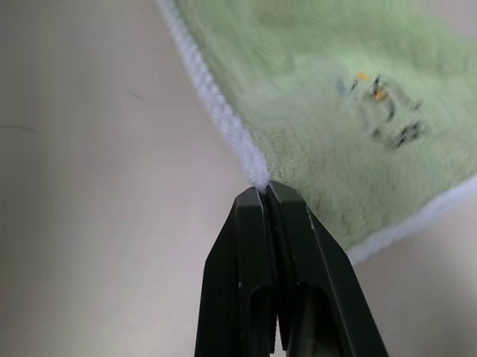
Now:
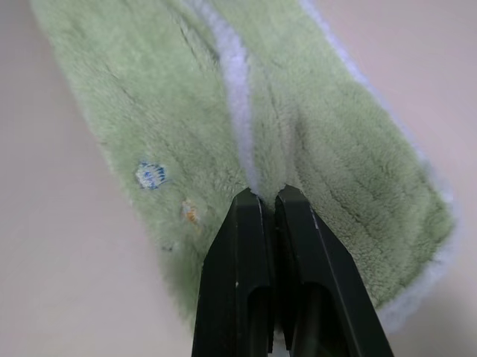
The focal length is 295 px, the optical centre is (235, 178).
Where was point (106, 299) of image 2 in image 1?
hidden
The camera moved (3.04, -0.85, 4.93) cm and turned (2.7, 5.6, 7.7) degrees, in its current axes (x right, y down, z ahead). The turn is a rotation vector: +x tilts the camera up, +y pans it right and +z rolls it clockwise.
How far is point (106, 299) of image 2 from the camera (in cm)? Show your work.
Match in image 1: hidden, so can't triangulate
Depth by eye ≈ 9.5 cm
